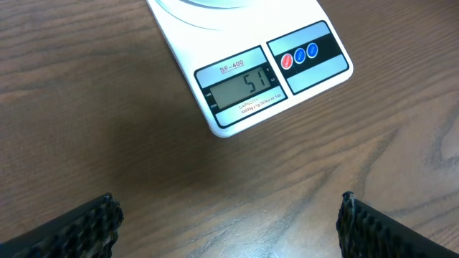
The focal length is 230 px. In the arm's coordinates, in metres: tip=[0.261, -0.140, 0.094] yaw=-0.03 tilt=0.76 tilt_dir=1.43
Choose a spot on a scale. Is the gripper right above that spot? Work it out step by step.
Scale: pixel (260, 54)
Going straight down, the gripper lands at: (216, 206)
Gap right in the image ~ 0.034 m
Gap up in the image ~ 0.131 m
Image right, in the arm's axes = (cos(yaw), sin(yaw)) = (cos(-0.03), sin(-0.03)) = (1.000, -0.030)
Image up, in the arm's axes = (-sin(yaw), cos(yaw)) = (0.030, 1.000)
Move = gap right * image right + gap up * image up = 0.034 * (1.000, -0.030) + 0.131 * (0.030, 1.000) = (0.038, 0.130) m
Goal = tip + move = (0.261, -0.140) + (0.038, 0.130) = (0.299, -0.010) m
Distance to move = sqrt(0.038**2 + 0.130**2) = 0.135 m
Lined up (within 0.02 m)? 0.135 >= 0.02, so no
